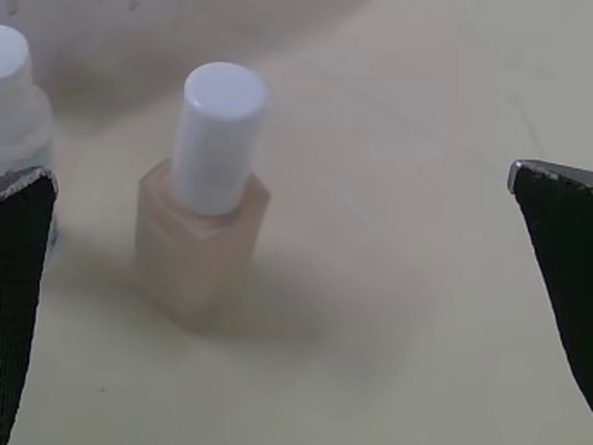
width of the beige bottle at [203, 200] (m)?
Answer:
0.040
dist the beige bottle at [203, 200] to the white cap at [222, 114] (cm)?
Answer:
3.7
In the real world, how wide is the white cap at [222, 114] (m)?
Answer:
0.022
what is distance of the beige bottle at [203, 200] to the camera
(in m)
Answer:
0.207
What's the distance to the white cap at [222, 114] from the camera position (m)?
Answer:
0.181
